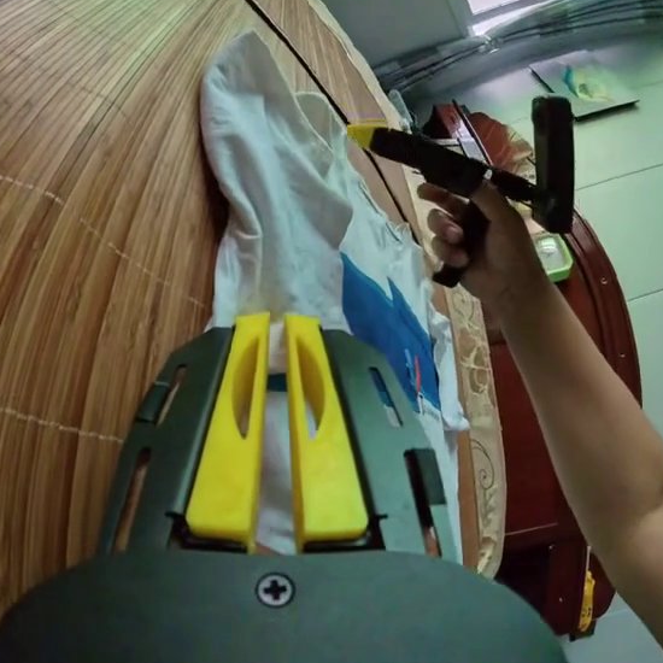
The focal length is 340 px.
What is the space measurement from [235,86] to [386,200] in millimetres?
523

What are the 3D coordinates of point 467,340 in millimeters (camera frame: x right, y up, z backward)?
(490, -33, -1186)

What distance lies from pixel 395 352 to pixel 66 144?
1.413ft

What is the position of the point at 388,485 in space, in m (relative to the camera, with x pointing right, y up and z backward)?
(0.013, -0.034, -0.071)

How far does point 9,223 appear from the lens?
8.9 cm

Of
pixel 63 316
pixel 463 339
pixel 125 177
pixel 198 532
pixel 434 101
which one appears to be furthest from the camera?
pixel 434 101

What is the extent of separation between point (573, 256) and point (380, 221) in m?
1.45

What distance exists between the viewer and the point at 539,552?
3.198 feet

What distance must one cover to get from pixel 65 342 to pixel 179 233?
0.307ft

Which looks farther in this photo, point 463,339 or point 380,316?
point 463,339

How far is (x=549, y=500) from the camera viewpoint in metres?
1.03

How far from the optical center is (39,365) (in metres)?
0.09

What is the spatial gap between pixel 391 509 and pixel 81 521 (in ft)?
0.37

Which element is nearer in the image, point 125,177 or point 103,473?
point 103,473

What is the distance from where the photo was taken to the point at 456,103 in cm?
197.4

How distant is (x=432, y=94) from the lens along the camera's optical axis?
2.26 meters

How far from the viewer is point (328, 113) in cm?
40.2

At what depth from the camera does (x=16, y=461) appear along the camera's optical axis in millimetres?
78

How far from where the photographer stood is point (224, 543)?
5.9 centimetres

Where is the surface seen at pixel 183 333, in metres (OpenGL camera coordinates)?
(-0.076, -0.001, -0.165)

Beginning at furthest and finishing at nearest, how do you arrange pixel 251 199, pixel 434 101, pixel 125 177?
1. pixel 434 101
2. pixel 251 199
3. pixel 125 177

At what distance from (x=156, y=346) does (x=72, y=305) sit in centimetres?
4.5

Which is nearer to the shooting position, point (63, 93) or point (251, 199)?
point (63, 93)
